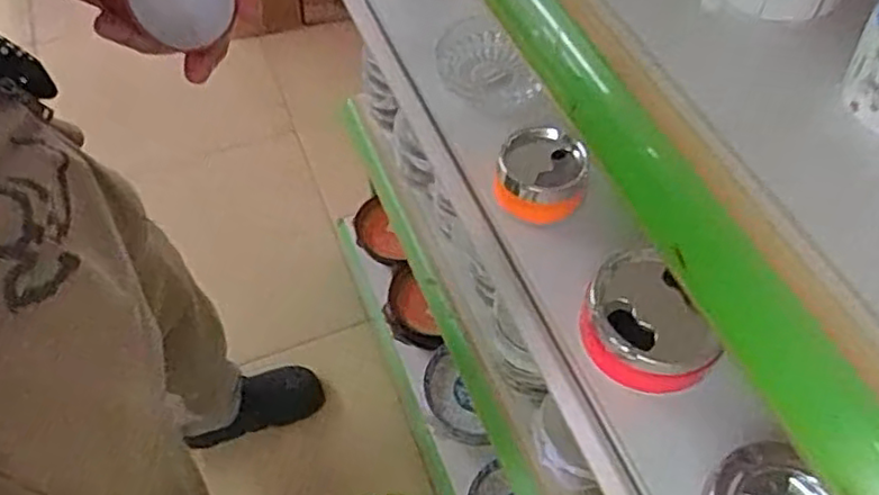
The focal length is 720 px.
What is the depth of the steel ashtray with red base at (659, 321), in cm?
58.5
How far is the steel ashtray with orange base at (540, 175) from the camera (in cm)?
68.5
